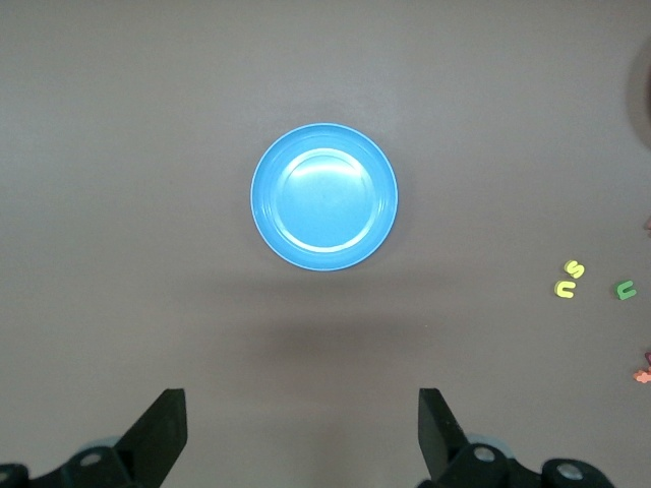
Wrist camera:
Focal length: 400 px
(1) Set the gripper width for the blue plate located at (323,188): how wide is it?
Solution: 19.5 centimeters
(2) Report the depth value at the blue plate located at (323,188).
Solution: 54.3 centimeters
